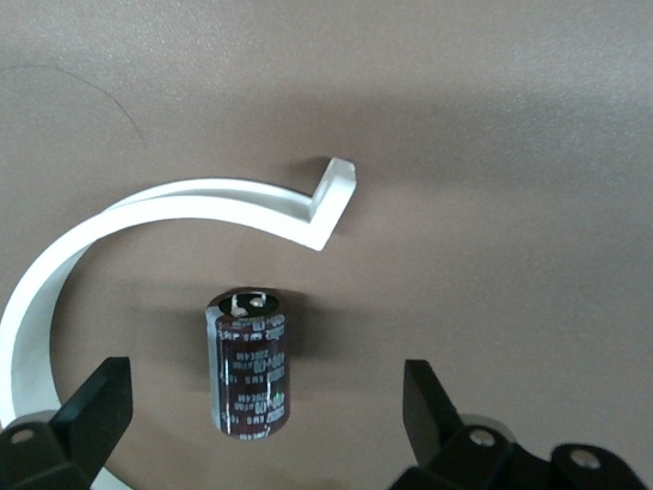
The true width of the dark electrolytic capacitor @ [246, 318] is 27 millimetres.
